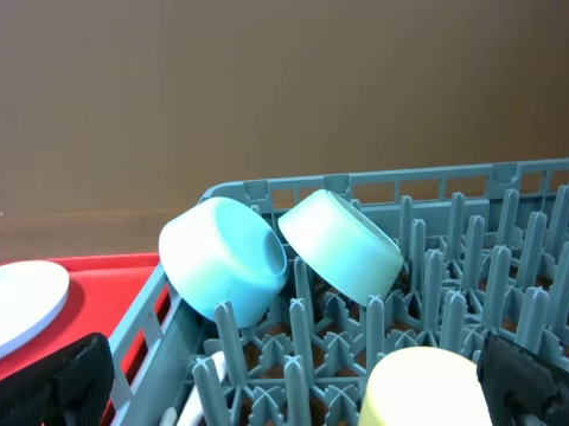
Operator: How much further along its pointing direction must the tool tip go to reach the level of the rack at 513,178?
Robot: 33.7 centimetres
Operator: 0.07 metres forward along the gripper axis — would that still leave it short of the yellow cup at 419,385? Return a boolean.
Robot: False
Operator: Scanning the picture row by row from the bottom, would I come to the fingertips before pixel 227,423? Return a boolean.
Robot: False
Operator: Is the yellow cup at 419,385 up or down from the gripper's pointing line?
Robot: Down
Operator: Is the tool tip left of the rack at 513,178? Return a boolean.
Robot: True
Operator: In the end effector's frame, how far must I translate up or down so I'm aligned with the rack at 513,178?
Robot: Down: 7.3 centimetres
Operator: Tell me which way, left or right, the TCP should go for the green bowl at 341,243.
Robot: Right
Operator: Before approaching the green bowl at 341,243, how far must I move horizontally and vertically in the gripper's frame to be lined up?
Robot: Right: 3.4 centimetres / down: 7.6 centimetres
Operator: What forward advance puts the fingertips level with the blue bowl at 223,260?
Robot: 18.1 centimetres
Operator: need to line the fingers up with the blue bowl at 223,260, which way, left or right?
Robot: Left
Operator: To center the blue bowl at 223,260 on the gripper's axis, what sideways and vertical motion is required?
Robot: Left: 5.7 centimetres / down: 8.6 centimetres
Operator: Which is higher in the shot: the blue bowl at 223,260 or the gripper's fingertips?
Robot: The blue bowl at 223,260
